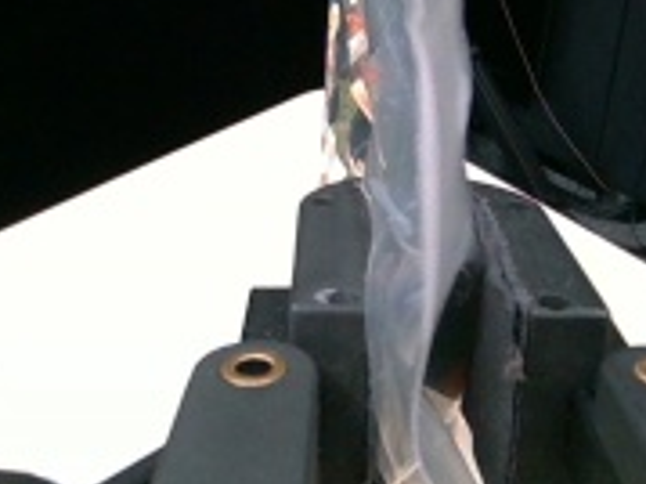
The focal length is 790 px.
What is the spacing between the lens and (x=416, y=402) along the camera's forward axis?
0.266 feet

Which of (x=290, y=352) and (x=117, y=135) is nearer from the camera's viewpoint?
(x=290, y=352)

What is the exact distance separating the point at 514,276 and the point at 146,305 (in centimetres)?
37.6

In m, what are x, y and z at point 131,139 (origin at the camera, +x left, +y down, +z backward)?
(0.262, -0.143, -1.077)

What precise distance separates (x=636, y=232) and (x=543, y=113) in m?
0.276

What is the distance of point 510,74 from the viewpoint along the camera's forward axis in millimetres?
1432

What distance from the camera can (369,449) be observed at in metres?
0.083

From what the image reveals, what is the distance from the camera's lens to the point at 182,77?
3.530 feet

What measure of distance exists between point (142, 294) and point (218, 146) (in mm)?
145

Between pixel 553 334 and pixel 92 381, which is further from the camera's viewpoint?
pixel 92 381

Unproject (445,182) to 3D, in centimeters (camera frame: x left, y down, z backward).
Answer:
(-1.2, -0.6, -7.7)

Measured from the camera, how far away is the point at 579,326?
0.076 m

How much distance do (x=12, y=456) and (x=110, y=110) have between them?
2.403ft

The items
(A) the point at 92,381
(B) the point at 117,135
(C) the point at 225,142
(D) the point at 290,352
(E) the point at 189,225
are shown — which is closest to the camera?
(D) the point at 290,352

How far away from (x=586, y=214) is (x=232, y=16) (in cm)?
75.8

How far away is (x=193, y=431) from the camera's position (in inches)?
2.53

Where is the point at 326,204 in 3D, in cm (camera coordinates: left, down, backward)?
(-0.1, -0.5, -10.0)

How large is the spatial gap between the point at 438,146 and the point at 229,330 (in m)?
0.355

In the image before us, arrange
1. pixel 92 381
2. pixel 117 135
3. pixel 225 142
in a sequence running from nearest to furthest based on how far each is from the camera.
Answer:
pixel 92 381
pixel 225 142
pixel 117 135

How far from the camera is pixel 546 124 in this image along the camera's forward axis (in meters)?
1.440

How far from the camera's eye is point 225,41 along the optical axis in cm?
108.8

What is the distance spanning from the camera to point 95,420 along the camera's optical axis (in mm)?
381

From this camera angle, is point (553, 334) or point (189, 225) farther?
point (189, 225)
